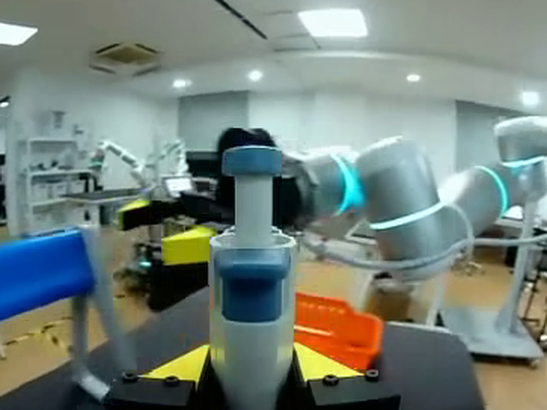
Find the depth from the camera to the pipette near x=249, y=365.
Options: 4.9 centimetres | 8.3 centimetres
8.3 centimetres
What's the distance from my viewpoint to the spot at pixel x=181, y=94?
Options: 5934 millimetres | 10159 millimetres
5934 millimetres
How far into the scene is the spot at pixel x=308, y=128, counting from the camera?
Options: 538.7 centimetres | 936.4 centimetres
538.7 centimetres
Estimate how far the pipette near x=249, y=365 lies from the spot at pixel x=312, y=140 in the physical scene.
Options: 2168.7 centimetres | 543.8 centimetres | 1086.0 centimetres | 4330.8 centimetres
543.8 centimetres
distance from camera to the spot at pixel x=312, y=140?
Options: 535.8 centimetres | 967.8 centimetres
535.8 centimetres
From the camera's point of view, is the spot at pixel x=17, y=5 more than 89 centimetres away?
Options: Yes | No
Yes
